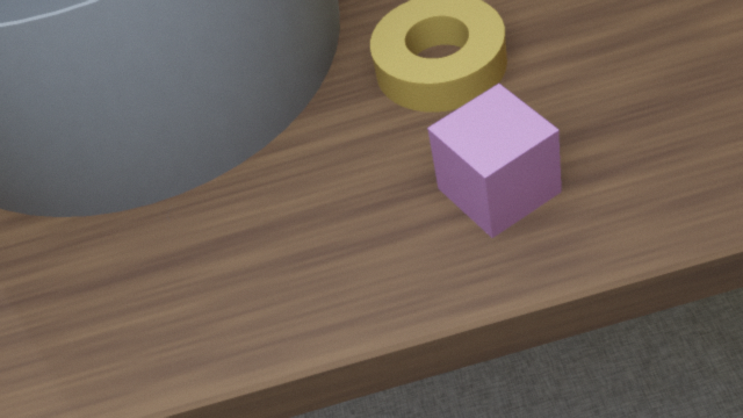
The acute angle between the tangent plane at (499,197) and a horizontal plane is 90 deg.
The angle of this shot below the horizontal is 48 deg.
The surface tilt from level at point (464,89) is 90 deg.
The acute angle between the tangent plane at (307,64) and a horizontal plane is 86 deg.
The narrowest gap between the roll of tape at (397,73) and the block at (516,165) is 3 cm.
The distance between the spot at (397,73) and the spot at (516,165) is 10 cm.
